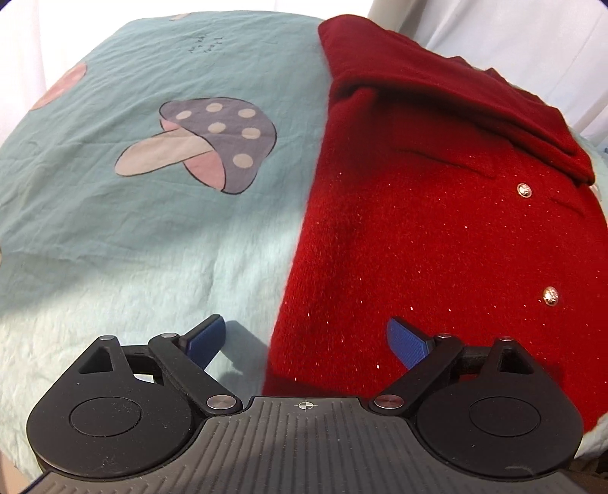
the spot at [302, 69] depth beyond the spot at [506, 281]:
9.0 cm.
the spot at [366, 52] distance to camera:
26.1 cm.
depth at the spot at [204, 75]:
25.9 cm.
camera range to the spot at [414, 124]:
24.9 cm.
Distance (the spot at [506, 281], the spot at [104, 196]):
34.6 cm.
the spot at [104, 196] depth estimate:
19.7 cm.
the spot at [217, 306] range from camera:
17.3 cm.
